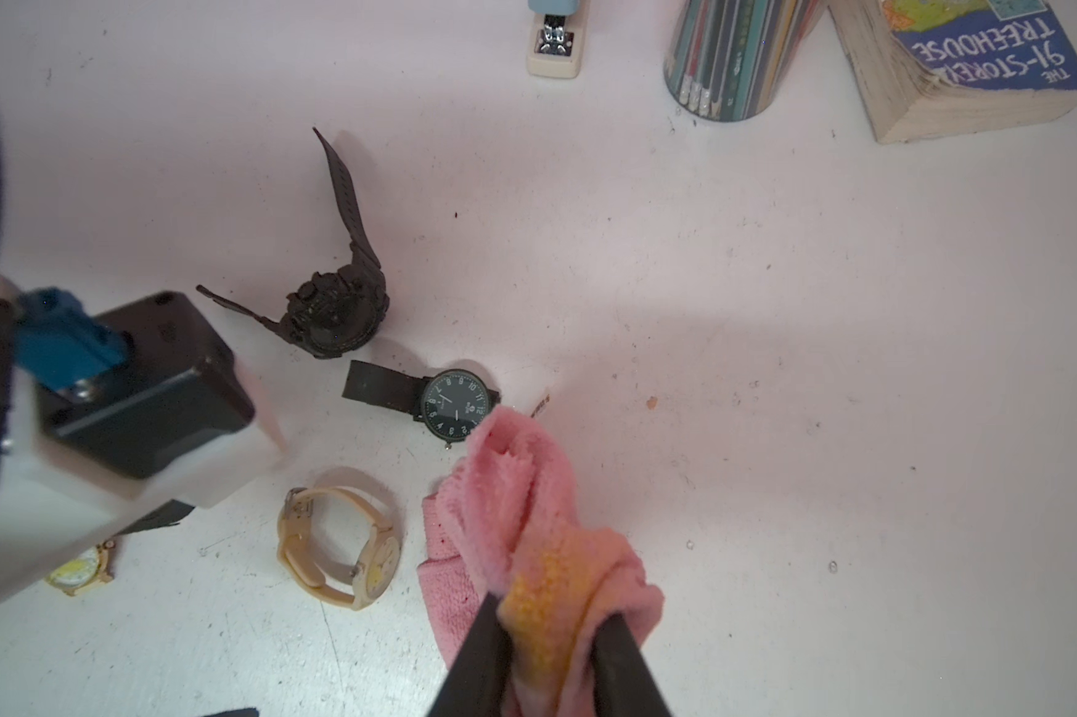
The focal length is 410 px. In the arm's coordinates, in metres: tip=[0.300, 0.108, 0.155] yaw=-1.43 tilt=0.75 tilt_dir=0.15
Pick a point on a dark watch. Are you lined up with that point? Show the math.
Dark watch: pixel (455, 405)
Where the gripper would land if it went straight down: (554, 605)
Error right in the picture ≈ -0.058 m
Error up in the picture ≈ 0.071 m
Picture right, in the arm's axes = (cos(yaw), sin(yaw)) = (cos(-1.43), sin(-1.43)) = (0.140, -0.990)
Picture up, in the arm's axes = (-sin(yaw), cos(yaw)) = (0.990, 0.140)
Move = error right * picture right + error up * picture up = -0.058 * (0.140, -0.990) + 0.071 * (0.990, 0.140) = (0.062, 0.067) m
New position = tip + move = (0.300, 0.108) + (0.062, 0.067) = (0.362, 0.175) m
Distance to move = sqrt(0.062^2 + 0.067^2) = 0.091 m
Lined up (within 0.02 m)? 0.091 >= 0.02, so no
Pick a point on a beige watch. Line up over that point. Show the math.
Beige watch: pixel (375, 562)
Where the gripper would land if it went straight down: (554, 605)
Error right in the picture ≈ -0.092 m
Error up in the picture ≈ -0.007 m, after correcting for the viewing angle (in raw pixels, the point is above the landing spot)
Picture right, in the arm's axes = (cos(yaw), sin(yaw)) = (cos(-1.43), sin(-1.43)) = (0.140, -0.990)
Picture up, in the arm's axes = (-sin(yaw), cos(yaw)) = (0.990, 0.140)
Move = error right * picture right + error up * picture up = -0.092 * (0.140, -0.990) + (-0.007) * (0.990, 0.140) = (-0.020, 0.090) m
New position = tip + move = (0.300, 0.108) + (-0.020, 0.090) = (0.280, 0.198) m
Distance to move = sqrt((-0.020)^2 + 0.090^2) = 0.092 m
Lined up before moving (within 0.02 m)? 0.092 >= 0.02, so no
